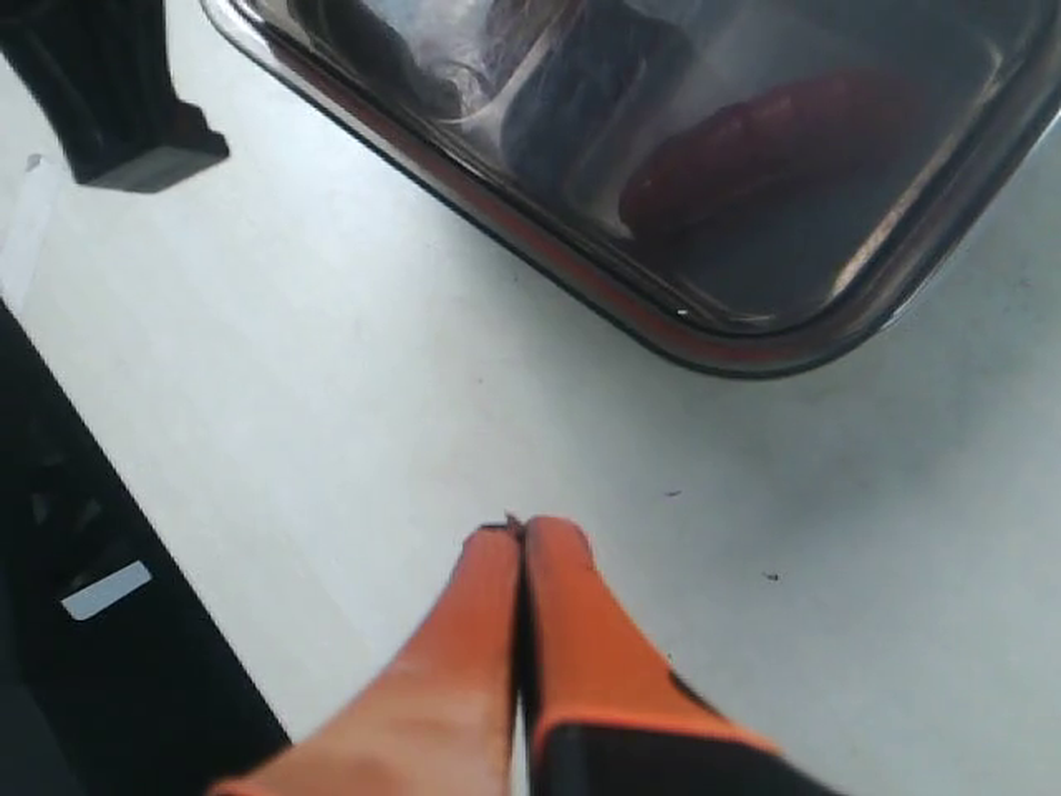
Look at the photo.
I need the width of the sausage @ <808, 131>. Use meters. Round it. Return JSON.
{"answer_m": 0.03}
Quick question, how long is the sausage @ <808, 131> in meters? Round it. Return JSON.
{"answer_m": 0.10}
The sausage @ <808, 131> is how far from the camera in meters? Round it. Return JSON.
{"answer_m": 0.26}
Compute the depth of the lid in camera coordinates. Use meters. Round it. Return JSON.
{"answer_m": 0.26}
